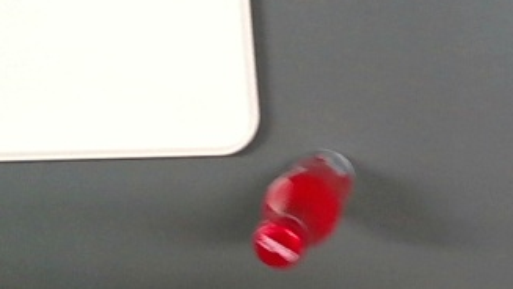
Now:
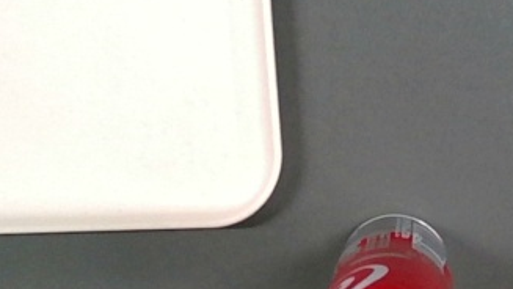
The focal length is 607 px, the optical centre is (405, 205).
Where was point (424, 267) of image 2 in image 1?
[328, 171]
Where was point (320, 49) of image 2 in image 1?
[280, 56]
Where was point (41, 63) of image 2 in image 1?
[121, 62]
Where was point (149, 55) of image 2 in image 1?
[183, 58]
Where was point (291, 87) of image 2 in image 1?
[264, 77]
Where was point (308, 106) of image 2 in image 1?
[274, 88]
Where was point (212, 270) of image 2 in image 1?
[220, 182]
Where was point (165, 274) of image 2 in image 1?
[193, 183]
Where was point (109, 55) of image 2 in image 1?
[160, 58]
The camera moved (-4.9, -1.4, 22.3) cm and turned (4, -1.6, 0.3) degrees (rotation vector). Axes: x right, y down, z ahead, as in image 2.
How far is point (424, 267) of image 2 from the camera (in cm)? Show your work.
Match in image 1: (328, 171)
Lens distortion: small
Corrected for the turn = (328, 171) rotated by (-4, 1.6, -0.3) degrees = (345, 214)
Parallax in x = 345 - 424 = -79 px
Pixels from centre = 345 - 405 = -60 px
Depth = (focal length × move right - pixels from centre × move ahead) / parallax = (607 × (-4.9) - (-60) × 22.3) / (-79) = (-2974.3 - (-1338)) / (-79) = -1636.3 / (-79) = 20.7 cm
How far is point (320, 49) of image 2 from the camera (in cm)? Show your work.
Match in image 1: (280, 56)
Lens distortion: small
Corrected for the turn = (280, 56) rotated by (-4, 1.6, -0.3) degrees = (299, 102)
Parallax in y = 102 - 49 = 53 px
Pixels from centre = 102 - 205 = -103 px
Depth = (focal length × move down - pixels from centre × move ahead) / parallax = (607 × (-1.4) - (-103) × 22.3) / 53 = (-849.8 - (-2296.9)) / 53 = 1447.1 / 53 = 27.3 cm
